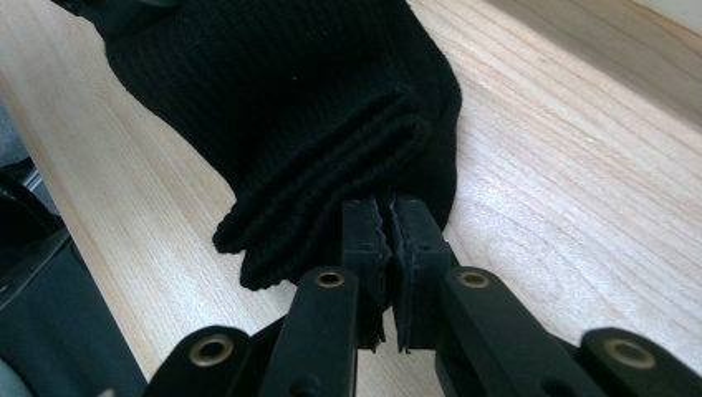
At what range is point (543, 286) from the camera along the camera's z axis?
4.28 inches

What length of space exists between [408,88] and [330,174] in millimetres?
30

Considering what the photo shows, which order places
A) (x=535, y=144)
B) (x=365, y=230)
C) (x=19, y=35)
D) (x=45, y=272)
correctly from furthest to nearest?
(x=45, y=272) > (x=19, y=35) > (x=535, y=144) > (x=365, y=230)

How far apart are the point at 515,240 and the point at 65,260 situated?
28.9cm

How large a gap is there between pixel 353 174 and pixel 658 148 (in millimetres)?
94

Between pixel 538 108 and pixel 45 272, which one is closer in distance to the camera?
pixel 538 108

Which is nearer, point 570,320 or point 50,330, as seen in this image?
point 570,320

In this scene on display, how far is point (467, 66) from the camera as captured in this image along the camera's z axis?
132mm

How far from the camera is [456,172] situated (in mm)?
121

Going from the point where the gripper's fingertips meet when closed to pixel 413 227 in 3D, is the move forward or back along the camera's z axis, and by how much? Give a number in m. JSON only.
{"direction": "back", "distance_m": 0.037}

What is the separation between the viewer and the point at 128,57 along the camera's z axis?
0.338 feet

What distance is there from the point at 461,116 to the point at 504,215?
0.04m

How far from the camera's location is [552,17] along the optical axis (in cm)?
12.7

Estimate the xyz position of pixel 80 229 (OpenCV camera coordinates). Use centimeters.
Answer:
(-12.9, 1.5, 17.0)

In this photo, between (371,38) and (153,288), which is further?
(153,288)

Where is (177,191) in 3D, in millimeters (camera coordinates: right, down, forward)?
(-76, -3, 158)

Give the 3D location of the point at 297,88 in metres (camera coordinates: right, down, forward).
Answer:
(-0.014, -0.029, 0.096)

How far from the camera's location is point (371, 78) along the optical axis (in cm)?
9.4

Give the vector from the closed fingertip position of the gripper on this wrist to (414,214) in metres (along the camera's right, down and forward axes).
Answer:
(0.006, -0.003, -0.031)

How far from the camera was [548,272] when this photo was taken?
10.9 centimetres

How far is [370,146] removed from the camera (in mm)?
92

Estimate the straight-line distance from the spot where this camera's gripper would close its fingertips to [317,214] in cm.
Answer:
2.4

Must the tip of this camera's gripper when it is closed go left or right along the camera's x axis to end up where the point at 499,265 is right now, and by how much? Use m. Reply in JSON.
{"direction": "right", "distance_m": 0.038}

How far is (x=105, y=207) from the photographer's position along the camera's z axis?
168 mm

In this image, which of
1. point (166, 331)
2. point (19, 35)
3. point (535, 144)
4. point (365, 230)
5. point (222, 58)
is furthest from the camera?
point (19, 35)

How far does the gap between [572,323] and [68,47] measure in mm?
279

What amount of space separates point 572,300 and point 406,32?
92 millimetres
